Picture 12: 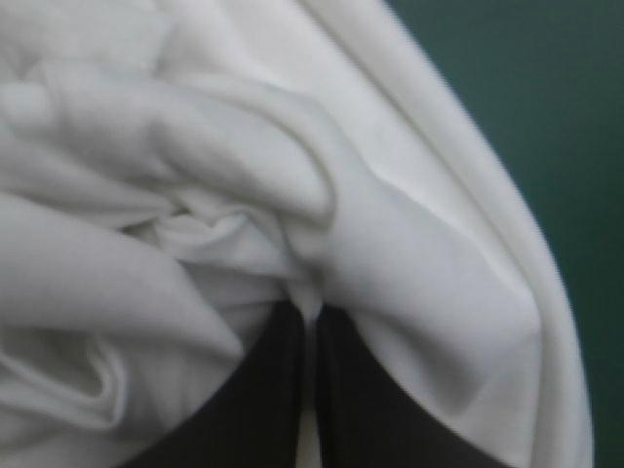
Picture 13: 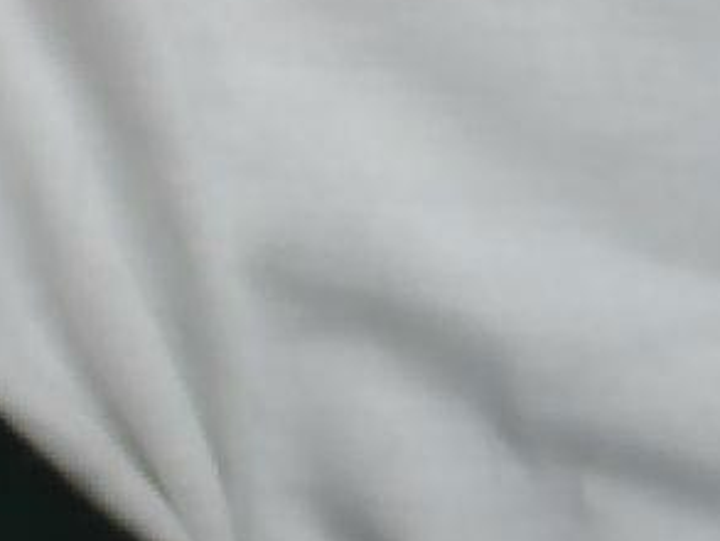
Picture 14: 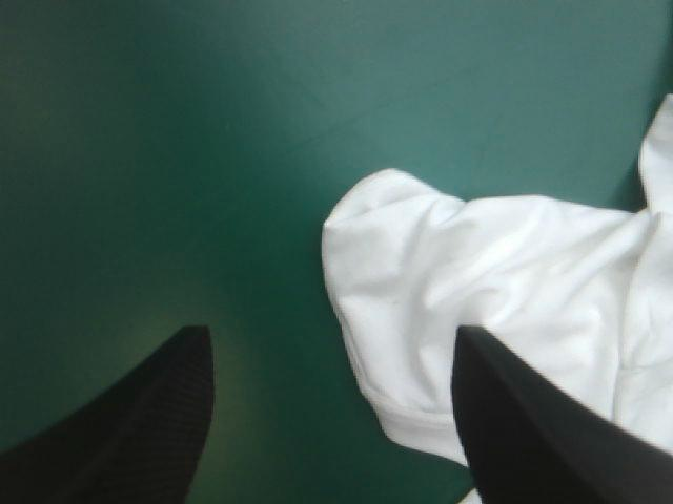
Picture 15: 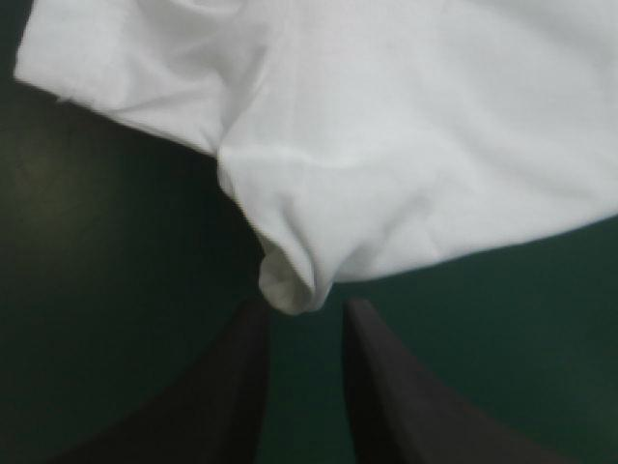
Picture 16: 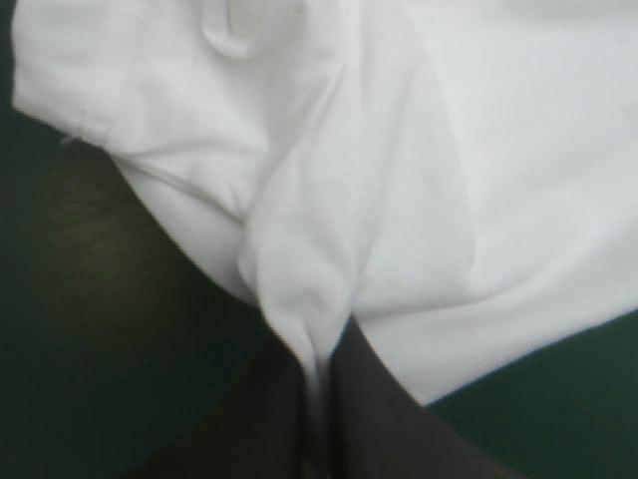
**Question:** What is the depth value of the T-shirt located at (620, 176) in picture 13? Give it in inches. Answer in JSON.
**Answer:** {"estimate_in": 4.7}

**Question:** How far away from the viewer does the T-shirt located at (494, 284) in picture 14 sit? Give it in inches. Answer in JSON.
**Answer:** {"estimate_in": 9.6}

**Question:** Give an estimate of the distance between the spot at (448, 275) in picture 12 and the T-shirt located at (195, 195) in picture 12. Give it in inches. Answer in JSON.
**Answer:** {"estimate_in": 2.2}

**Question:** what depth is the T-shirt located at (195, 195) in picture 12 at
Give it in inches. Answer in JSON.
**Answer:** {"estimate_in": 3.9}

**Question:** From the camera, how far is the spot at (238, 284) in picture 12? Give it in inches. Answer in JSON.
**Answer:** {"estimate_in": 4.3}

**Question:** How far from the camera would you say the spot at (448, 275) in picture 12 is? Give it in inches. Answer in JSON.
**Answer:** {"estimate_in": 4.1}

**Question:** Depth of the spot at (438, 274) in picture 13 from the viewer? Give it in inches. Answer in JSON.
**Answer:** {"estimate_in": 4.5}

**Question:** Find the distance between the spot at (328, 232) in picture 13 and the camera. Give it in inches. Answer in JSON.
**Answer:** {"estimate_in": 4.5}

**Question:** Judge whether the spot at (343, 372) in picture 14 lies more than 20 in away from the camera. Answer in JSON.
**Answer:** {"estimate": false}

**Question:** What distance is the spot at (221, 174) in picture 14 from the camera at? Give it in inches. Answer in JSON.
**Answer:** {"estimate_in": 9.8}

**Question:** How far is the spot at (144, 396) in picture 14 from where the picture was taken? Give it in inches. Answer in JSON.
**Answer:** {"estimate_in": 3.4}

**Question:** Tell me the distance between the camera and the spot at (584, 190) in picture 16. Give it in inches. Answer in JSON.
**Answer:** {"estimate_in": 6.3}

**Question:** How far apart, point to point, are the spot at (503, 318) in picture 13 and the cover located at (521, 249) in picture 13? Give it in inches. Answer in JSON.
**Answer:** {"estimate_in": 0.3}

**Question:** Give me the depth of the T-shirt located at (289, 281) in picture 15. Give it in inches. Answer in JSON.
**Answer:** {"estimate_in": 6.7}

